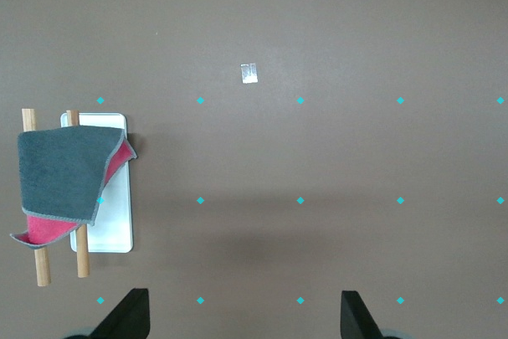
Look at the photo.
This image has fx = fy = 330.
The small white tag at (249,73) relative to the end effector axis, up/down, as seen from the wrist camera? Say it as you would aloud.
nineteen centimetres up
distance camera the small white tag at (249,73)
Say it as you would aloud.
fifty-three centimetres
